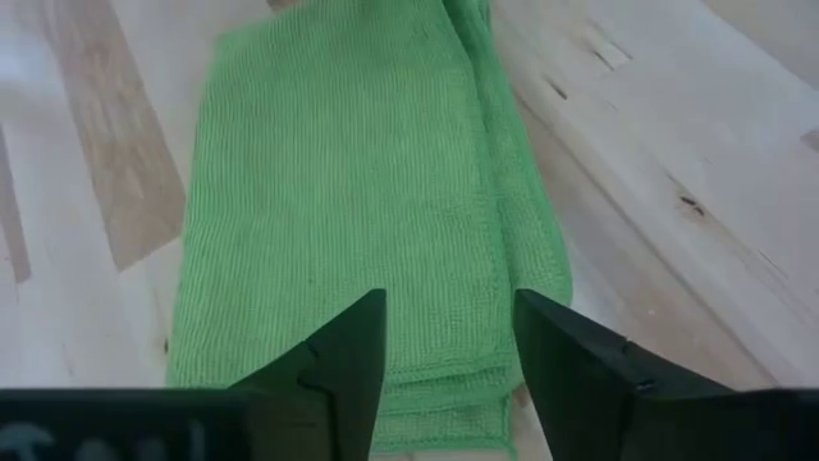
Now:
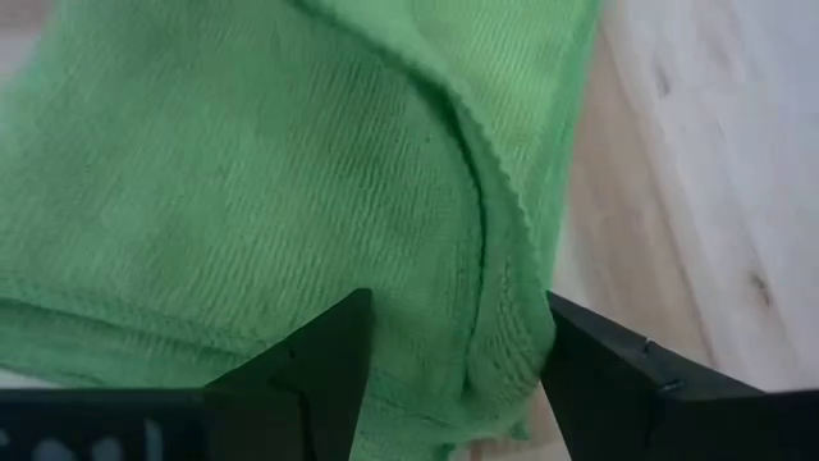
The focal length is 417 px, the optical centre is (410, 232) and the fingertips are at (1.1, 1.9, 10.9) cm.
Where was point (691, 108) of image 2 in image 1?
[589, 101]
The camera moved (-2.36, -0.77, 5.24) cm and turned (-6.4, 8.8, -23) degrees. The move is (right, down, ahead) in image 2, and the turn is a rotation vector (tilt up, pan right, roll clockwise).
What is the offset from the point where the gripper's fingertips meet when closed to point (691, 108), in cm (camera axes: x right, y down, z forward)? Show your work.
Match in image 1: (589, 101)
Lens distortion: small
With the camera's turn undone = (589, 101) rotated by (6.4, -8.8, 23) degrees = (567, 126)
Parallax in x = 567 - 691 = -124 px
Pixels from centre = 567 - 410 = 157 px
Depth = (focal length * move right - pixels from centre * move ahead) / parallax = (417 * (-2.36) - 157 * 5.24) / (-124) = (-984.12 - 822.68) / (-124) = -1806.8 / (-124) = 14.6 cm
Right of the camera ~ 10.0 cm
Down from the camera ~ -4.4 cm
From the fingertips = (right, down, depth) - fingertips = (10.0, -4.4, 14.6) - (1.1, 1.9, 10.9) = (8.9, -6.3, 3.7) cm
Would closing now pinch that exact spot? no
